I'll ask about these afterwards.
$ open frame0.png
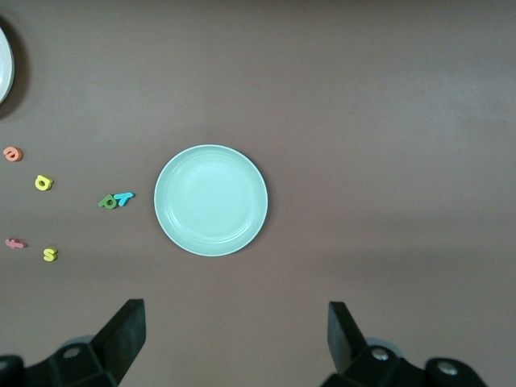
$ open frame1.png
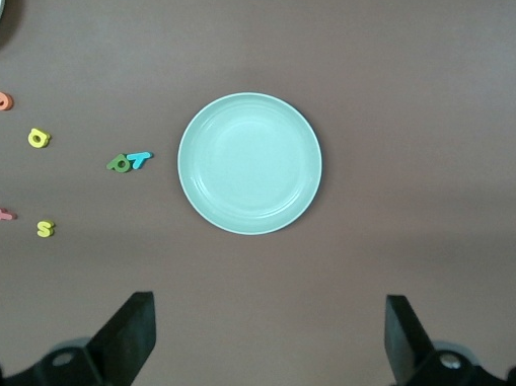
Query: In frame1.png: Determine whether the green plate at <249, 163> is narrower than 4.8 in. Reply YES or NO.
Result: NO
